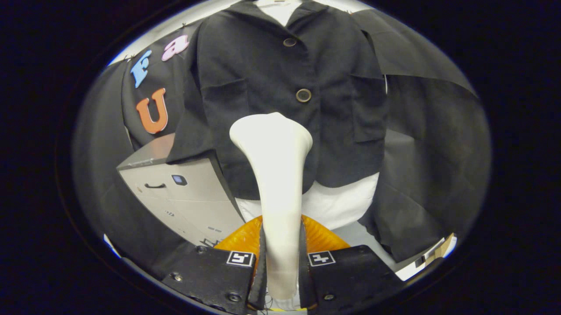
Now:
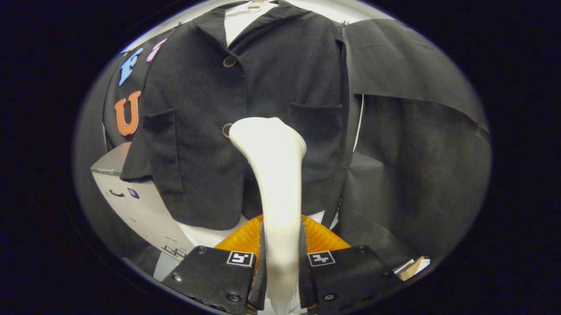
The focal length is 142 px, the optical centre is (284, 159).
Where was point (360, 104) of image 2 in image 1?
[386, 83]
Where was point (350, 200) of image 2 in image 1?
[386, 177]
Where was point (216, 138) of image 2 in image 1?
[291, 103]
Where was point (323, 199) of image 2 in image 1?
[380, 160]
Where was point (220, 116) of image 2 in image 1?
[292, 83]
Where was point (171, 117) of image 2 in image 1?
[242, 86]
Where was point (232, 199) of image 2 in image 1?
[308, 161]
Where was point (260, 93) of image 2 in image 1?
[322, 67]
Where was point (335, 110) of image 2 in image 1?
[382, 81]
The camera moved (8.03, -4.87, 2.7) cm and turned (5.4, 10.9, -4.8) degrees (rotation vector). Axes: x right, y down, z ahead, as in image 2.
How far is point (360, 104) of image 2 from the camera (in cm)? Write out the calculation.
Match in image 1: (386, 83)
Lens distortion: too large to triangulate
Estimated depth ≈ 70.8 cm
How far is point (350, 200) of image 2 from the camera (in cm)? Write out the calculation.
Match in image 1: (386, 177)
Lens distortion: too large to triangulate
Estimated depth ≈ 83.0 cm
